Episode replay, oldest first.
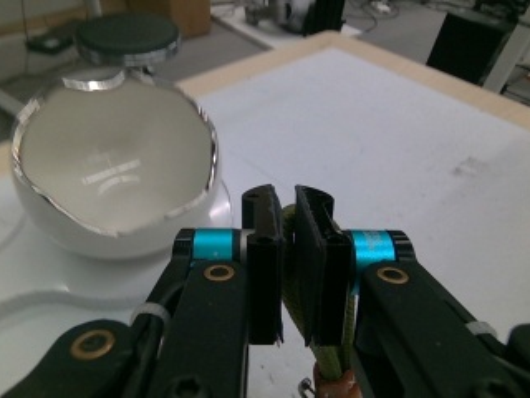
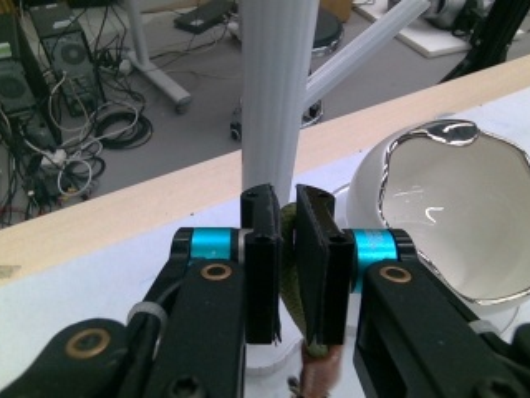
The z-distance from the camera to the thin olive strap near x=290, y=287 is 10 cm.
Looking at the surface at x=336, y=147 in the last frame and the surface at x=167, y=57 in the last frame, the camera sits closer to the surface at x=336, y=147 in the last frame.
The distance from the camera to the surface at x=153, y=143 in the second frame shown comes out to 139 cm.
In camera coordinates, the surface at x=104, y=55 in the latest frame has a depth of 169 cm.
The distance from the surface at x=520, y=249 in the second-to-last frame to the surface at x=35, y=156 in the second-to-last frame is 39 cm.
